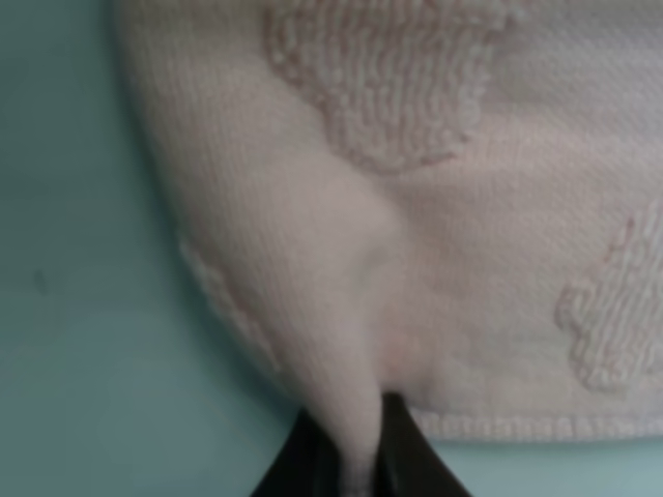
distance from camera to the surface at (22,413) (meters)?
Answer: 0.126 meters
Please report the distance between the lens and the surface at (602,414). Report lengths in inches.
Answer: 4.7 inches
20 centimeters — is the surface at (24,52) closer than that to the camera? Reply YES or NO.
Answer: YES
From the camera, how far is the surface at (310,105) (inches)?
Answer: 3.7 inches
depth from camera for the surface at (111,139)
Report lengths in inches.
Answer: 3.9 inches
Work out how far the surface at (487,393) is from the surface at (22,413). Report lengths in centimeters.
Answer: 9.0 centimeters
